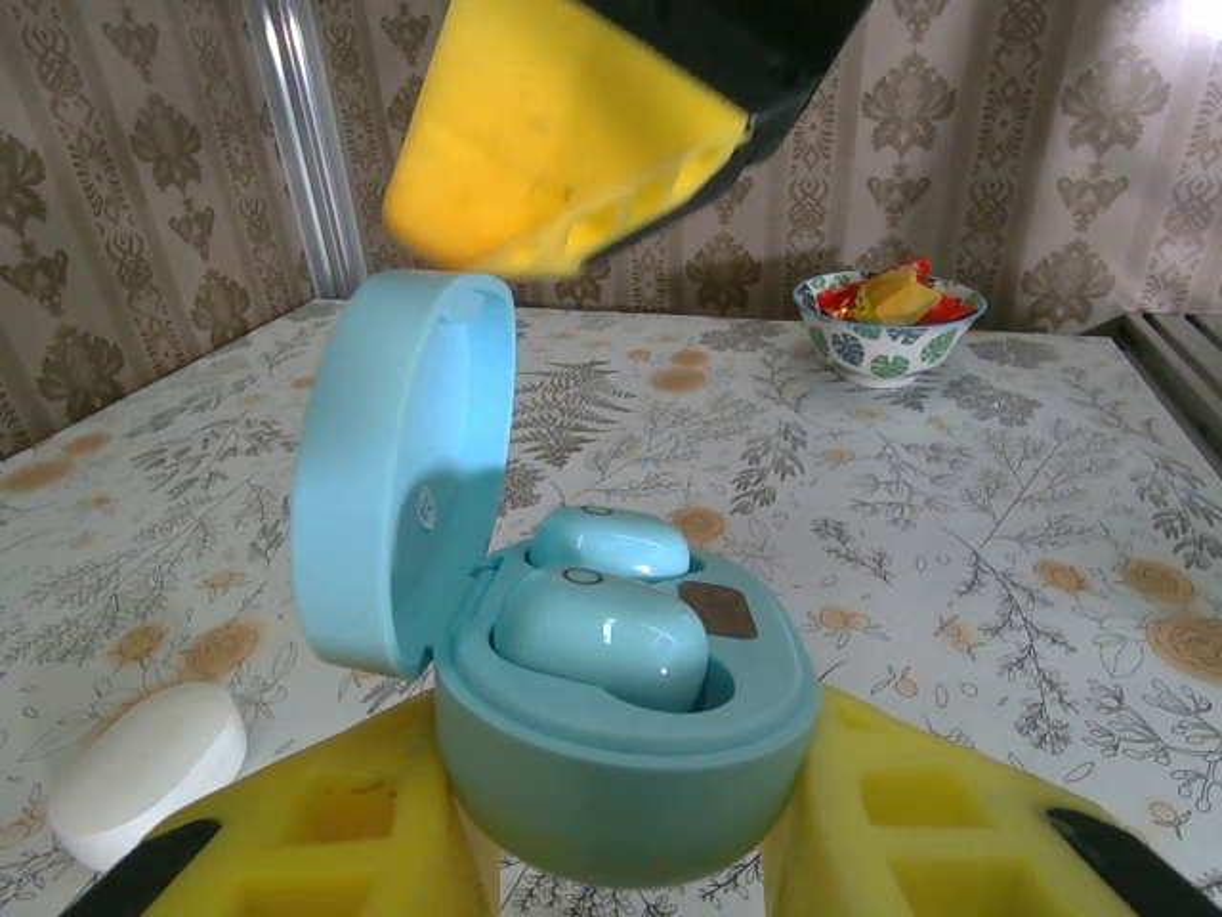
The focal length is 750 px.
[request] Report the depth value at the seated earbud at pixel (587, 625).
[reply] about 6.8 cm
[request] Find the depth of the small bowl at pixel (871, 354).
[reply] about 46.5 cm
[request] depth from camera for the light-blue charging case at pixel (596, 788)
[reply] about 5.9 cm
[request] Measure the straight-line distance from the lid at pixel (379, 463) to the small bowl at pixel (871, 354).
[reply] about 45.1 cm
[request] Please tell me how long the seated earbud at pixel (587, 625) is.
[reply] about 2.0 cm
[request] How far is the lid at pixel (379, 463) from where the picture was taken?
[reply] about 5.6 cm
